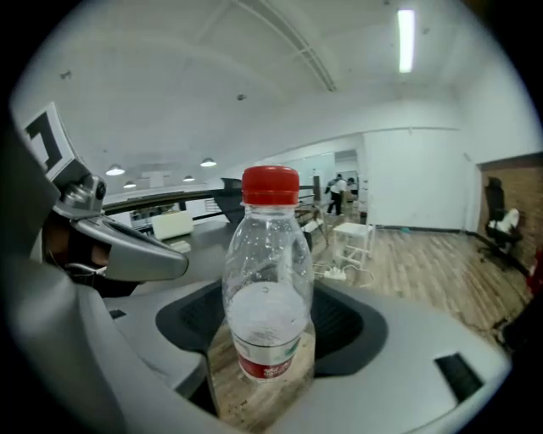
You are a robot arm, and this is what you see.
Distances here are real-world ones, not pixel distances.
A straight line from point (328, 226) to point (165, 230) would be 9.9 ft long.
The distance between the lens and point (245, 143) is 12.4 ft.
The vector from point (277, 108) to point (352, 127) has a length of 6.7 ft.
